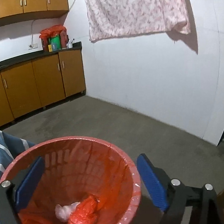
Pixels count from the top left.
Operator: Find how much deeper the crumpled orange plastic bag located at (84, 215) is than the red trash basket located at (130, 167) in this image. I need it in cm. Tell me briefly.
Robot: Close to 5 centimetres.
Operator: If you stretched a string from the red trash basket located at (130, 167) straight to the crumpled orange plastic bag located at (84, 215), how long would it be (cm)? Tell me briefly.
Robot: Close to 22 centimetres.
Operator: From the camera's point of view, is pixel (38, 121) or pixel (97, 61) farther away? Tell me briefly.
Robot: Pixel (97, 61) is the farther one.
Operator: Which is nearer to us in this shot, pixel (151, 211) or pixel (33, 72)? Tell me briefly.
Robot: Closer: pixel (151, 211)
